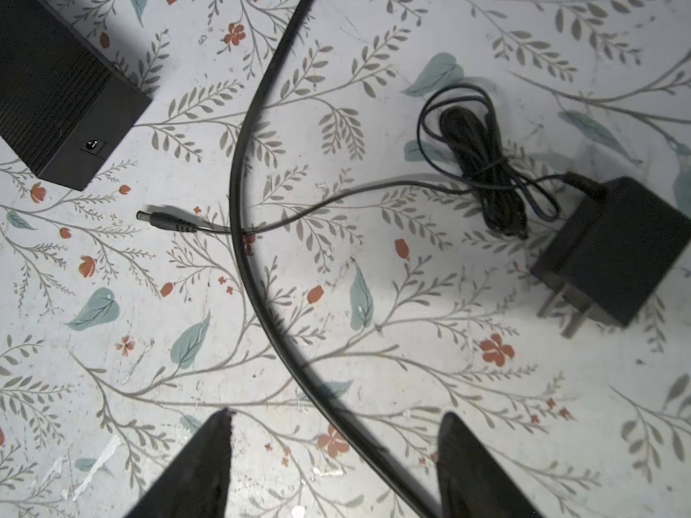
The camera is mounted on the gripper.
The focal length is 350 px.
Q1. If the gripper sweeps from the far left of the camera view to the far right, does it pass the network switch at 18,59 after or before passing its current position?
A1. before

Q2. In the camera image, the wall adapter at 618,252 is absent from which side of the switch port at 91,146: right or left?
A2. left

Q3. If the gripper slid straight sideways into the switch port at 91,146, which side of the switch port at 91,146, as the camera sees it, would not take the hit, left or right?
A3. left

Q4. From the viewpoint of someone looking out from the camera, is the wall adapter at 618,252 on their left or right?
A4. right

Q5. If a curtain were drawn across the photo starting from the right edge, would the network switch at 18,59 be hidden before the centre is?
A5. no

